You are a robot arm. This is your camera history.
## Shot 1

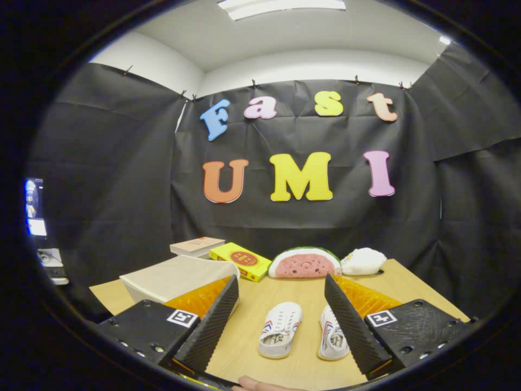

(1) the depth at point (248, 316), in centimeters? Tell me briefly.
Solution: 35.1 centimetres, roughly.
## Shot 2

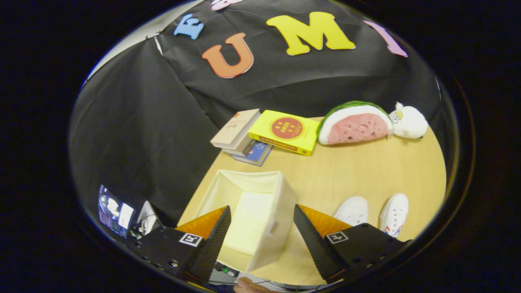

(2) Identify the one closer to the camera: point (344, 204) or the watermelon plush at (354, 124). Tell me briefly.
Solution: Looks like point (344, 204).
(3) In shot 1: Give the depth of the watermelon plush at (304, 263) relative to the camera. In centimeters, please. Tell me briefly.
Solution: Depth: 60.7 centimetres.
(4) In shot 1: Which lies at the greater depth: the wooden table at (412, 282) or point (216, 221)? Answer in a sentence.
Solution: The more distant is point (216, 221).
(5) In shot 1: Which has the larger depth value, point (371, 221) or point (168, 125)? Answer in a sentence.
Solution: Point (168, 125) lies farther out.
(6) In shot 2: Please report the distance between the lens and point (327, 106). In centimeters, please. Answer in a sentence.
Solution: It's about 64.0 centimetres away.
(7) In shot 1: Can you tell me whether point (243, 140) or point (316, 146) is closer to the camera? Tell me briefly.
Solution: Point (316, 146), I think.
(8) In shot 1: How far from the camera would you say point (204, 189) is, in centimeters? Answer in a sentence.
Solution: It's roughly 117.5 centimetres from the lens.
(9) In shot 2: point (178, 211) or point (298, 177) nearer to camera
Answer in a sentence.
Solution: Point (298, 177) is nearer the lens.
